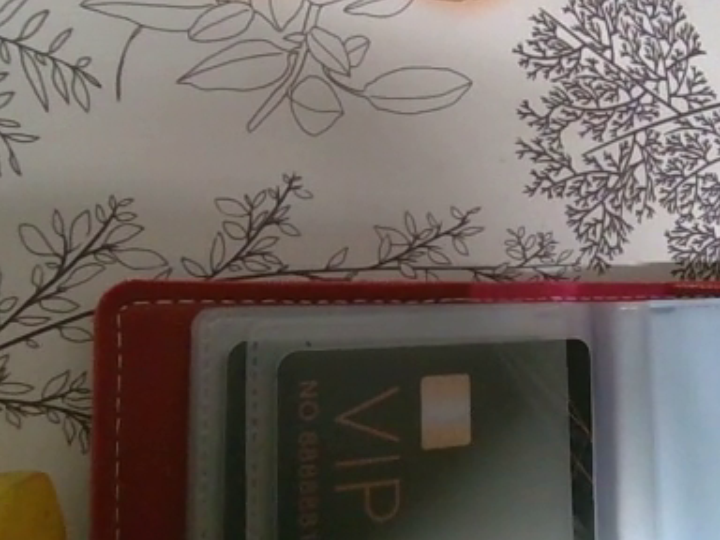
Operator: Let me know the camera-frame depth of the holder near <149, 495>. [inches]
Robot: 3.9in
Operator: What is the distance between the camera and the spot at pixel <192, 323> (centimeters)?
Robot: 10.2cm
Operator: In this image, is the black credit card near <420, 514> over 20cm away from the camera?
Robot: no
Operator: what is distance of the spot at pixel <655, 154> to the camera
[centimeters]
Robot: 14.2cm
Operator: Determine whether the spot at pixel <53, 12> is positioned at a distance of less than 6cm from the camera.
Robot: no
